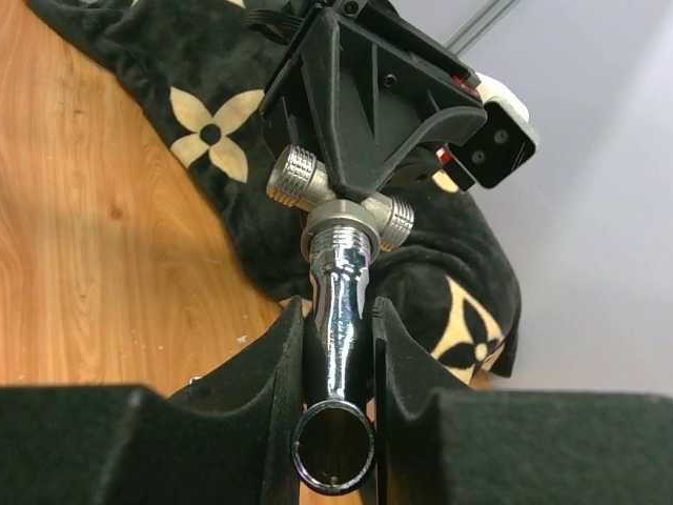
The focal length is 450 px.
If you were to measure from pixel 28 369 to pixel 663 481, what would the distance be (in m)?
0.384

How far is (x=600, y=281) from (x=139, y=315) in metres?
0.625

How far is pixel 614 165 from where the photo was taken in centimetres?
66.1

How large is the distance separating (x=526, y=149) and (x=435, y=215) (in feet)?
0.796

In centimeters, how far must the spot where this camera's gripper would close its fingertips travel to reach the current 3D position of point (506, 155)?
16.6

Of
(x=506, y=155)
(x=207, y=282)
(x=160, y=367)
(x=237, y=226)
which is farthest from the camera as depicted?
(x=237, y=226)

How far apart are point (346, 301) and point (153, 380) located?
307 millimetres

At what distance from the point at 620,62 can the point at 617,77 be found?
2.3 cm

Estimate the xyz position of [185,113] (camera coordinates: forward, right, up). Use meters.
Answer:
(0.543, -0.178, 0.165)

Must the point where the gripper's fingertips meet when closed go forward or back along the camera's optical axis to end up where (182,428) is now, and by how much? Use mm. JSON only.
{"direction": "back", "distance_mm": 112}

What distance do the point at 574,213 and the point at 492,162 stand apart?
1.689ft

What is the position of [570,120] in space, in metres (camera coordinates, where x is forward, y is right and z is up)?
(0.715, 0.384, 0.217)

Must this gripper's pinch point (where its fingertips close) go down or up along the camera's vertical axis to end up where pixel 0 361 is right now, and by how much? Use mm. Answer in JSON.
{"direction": "down", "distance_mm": 55}

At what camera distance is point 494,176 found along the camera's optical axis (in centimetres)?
27.0

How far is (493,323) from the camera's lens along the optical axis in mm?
480

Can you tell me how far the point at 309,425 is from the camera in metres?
0.091

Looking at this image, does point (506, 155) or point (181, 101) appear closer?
point (506, 155)

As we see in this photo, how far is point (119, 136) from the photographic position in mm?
508

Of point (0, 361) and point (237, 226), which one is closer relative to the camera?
point (0, 361)

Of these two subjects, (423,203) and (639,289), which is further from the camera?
(639,289)

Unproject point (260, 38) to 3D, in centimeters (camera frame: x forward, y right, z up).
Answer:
(51.3, -8.5, 24.2)

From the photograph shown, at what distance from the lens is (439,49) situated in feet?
0.710

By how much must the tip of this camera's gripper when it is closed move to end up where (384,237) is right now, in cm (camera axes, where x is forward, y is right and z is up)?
(1.4, 1.5, 2.4)

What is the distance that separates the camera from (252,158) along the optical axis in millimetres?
515

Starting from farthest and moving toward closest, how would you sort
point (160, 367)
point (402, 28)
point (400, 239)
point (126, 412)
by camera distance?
point (160, 367)
point (402, 28)
point (400, 239)
point (126, 412)

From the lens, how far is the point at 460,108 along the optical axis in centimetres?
21.2

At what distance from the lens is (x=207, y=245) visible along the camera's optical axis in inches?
19.89
